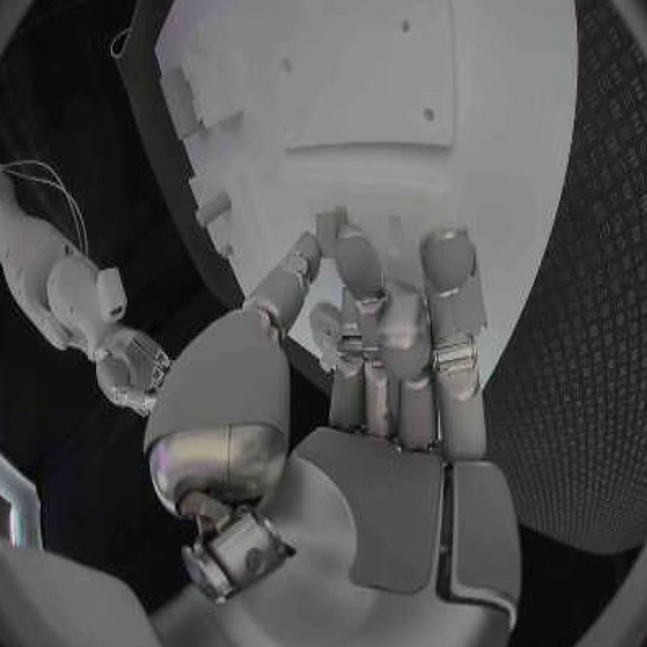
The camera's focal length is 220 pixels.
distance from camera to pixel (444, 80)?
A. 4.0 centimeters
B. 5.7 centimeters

B

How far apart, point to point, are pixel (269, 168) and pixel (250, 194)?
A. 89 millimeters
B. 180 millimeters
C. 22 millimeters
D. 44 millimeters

D

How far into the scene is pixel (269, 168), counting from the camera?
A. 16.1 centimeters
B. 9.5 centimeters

A

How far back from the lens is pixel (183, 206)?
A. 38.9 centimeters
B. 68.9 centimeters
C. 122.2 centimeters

A

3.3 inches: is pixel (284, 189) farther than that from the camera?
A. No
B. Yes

B

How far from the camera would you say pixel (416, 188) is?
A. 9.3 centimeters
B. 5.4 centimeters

A

